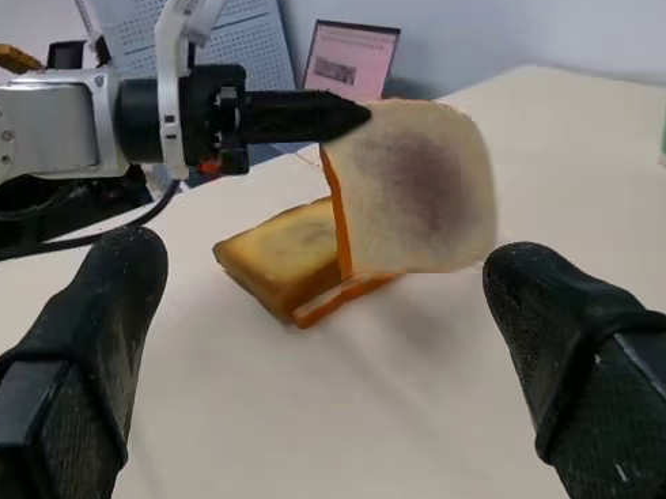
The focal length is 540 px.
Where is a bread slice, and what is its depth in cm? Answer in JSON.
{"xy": [409, 176], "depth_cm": 33.1}
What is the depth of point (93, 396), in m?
0.07
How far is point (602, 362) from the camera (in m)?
0.07
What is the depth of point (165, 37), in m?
0.28
